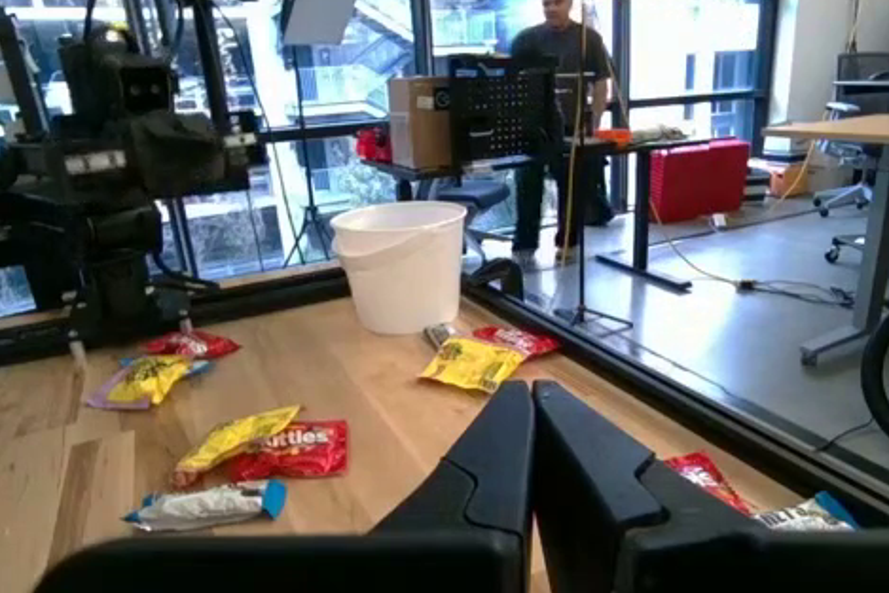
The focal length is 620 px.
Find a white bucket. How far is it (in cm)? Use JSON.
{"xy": [397, 237], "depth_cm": 59.7}
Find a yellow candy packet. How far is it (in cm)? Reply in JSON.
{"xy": [472, 364], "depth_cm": 54.2}
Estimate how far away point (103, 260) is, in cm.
63.4
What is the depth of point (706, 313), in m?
2.940
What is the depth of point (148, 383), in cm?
52.7
